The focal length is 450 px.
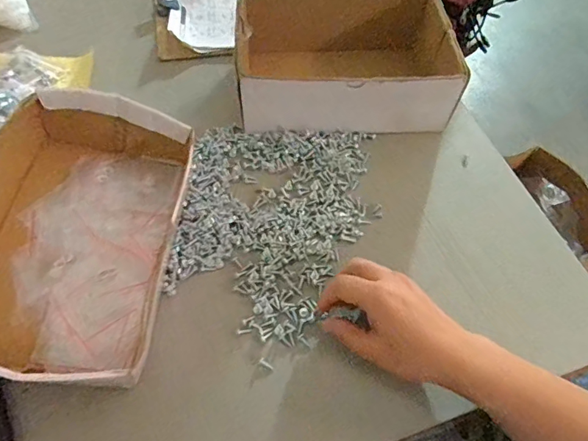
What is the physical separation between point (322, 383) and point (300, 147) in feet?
0.854

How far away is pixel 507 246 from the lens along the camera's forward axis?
1.547 ft

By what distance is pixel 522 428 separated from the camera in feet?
1.099

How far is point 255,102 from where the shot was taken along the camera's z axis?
0.522 meters

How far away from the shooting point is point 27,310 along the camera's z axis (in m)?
0.394

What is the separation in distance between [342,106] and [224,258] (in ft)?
0.764

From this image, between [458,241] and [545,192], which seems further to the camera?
[545,192]

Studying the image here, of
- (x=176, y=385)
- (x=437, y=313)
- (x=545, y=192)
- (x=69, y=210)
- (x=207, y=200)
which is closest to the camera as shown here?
(x=437, y=313)

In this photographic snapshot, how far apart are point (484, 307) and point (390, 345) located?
0.456 ft

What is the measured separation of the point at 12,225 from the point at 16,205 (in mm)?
21

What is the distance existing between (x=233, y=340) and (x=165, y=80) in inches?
13.90

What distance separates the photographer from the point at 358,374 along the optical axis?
401mm

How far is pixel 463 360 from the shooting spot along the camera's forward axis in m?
0.341

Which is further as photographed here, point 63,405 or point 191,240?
point 191,240

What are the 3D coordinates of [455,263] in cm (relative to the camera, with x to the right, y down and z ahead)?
(16.6, 4.4, 46.0)

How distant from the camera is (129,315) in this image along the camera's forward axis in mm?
405

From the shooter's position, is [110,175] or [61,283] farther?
[110,175]

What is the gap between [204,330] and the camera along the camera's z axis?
0.419m

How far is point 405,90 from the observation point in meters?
0.521

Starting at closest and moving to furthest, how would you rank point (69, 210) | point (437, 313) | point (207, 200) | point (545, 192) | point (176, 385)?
1. point (437, 313)
2. point (176, 385)
3. point (69, 210)
4. point (207, 200)
5. point (545, 192)

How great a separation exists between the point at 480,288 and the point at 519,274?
0.044 meters

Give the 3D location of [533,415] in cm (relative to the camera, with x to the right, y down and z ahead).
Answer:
(17.7, 14.4, 33.2)

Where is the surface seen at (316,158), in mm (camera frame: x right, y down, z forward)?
(27, -72, 522)
